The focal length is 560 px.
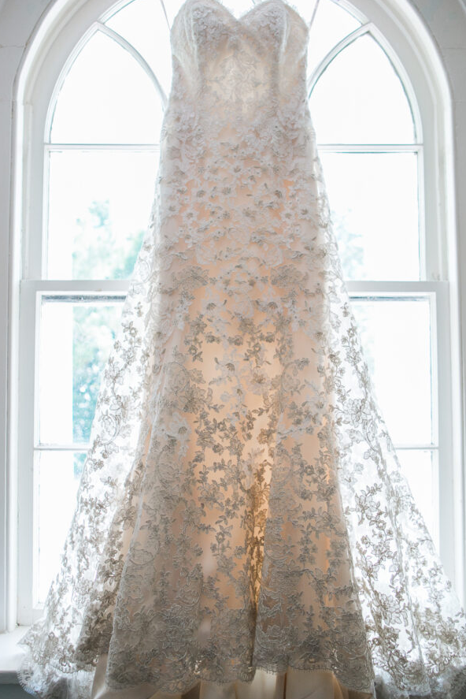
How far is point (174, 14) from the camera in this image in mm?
1646

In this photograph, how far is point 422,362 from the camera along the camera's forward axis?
1.63 meters

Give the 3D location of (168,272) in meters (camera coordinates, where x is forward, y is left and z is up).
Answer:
(1.19, 0.14, 0.16)

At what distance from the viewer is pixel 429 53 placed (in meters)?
1.60

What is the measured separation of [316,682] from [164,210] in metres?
0.99

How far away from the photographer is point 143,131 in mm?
1644

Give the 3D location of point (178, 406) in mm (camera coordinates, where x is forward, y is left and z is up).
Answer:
(1110, 108, -111)

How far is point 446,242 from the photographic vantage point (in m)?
1.60

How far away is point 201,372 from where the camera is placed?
115 centimetres

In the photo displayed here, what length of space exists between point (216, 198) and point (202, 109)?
22 centimetres

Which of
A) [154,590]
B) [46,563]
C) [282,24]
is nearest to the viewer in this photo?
[154,590]

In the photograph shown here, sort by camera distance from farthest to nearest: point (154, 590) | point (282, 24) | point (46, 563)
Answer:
point (46, 563) > point (282, 24) > point (154, 590)

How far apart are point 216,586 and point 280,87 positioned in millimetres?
1089

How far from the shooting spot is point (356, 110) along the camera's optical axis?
1.66 meters

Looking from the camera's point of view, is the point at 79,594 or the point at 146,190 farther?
the point at 146,190

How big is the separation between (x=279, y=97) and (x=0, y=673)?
1454mm

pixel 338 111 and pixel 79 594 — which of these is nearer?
pixel 79 594

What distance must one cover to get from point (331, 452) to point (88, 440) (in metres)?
0.78

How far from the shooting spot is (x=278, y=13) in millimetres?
1293

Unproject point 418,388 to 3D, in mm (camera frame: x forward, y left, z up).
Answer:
(1625, -534, -113)

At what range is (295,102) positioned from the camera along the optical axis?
1.28m

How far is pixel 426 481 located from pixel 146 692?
94 cm

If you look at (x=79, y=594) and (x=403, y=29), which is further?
(x=403, y=29)
